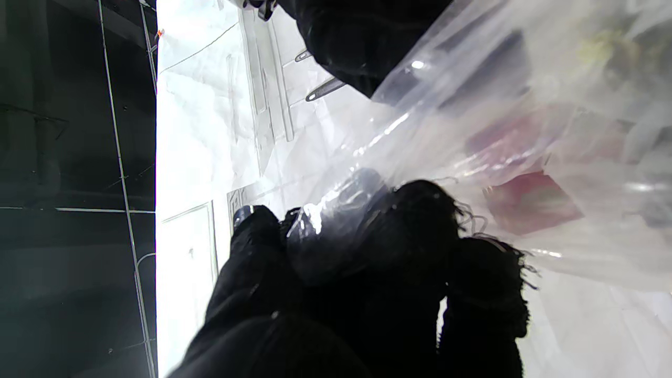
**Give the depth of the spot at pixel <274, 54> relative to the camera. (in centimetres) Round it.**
70

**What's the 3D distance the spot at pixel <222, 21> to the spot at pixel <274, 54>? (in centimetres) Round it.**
22

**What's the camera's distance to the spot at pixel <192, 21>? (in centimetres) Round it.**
83

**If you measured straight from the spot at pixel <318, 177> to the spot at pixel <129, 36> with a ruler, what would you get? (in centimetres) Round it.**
249

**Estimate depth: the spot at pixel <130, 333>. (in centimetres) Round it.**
168

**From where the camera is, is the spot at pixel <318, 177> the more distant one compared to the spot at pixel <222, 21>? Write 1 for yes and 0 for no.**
0

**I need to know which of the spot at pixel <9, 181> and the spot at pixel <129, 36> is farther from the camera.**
spot at pixel <129, 36>

